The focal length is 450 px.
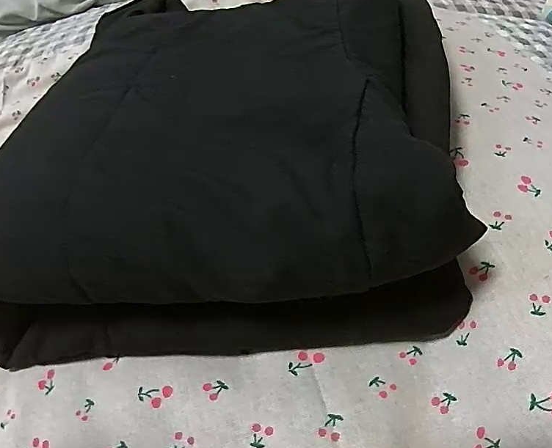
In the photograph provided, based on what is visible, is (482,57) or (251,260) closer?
(251,260)

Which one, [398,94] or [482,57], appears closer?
[398,94]

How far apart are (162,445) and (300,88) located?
0.190 m

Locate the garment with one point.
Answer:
(225,166)

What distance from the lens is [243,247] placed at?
7.39 inches

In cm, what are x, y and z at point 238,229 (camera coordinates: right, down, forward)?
(-1.6, 0.2, 18.9)

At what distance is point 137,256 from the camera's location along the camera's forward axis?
19.9 centimetres

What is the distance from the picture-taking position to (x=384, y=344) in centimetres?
20.6

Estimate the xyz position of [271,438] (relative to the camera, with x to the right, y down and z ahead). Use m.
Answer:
(-0.004, 0.095, 0.186)

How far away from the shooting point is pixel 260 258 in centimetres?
18.6

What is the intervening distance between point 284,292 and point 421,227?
0.063 metres

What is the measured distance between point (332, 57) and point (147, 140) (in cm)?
11.1

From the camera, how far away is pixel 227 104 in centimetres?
23.9

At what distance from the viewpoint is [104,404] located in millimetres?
216

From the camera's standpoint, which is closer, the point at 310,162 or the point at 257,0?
the point at 310,162

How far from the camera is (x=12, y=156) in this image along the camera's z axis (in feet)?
0.836

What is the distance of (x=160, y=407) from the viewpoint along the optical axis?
0.210 m

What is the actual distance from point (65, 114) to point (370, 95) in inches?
7.69
